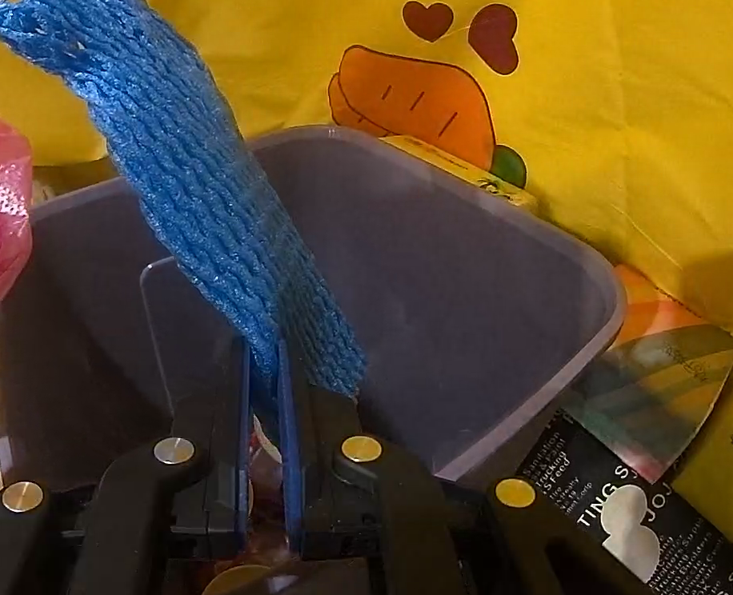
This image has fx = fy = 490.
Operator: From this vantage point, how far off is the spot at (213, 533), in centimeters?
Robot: From the lens, the spot at (213, 533) is about 6.6 cm away.
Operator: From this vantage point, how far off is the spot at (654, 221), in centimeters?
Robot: From the lens, the spot at (654, 221) is about 27.4 cm away.
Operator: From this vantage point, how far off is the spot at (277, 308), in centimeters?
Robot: From the lens, the spot at (277, 308) is about 11.8 cm away.
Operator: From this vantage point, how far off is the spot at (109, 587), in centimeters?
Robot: From the lens, the spot at (109, 587) is about 4.9 cm away.
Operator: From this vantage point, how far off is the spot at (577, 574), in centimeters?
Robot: From the lens, the spot at (577, 574) is about 6.1 cm away.
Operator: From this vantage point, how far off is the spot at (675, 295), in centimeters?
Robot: From the lens, the spot at (675, 295) is about 28.0 cm away.
